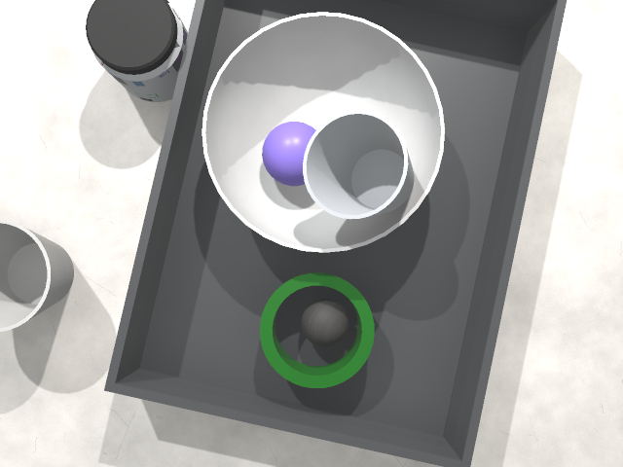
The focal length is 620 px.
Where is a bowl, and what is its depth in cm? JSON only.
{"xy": [311, 90], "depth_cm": 57.5}
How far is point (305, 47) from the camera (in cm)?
54.6
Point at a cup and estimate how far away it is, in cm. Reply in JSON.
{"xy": [357, 165], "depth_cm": 54.4}
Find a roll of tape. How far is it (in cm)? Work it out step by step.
Pixel: (324, 372)
Opposite edges: (317, 272), (317, 387)
Size in the image = 387 − 272 = 115 px
Physical size ≈ 9.7 cm
Distance from the camera = focal length × physical size ÷ size in the image = 620 × 9.7 ÷ 115 = 52.3 cm
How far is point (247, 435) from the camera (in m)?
0.571
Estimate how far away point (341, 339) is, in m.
0.541
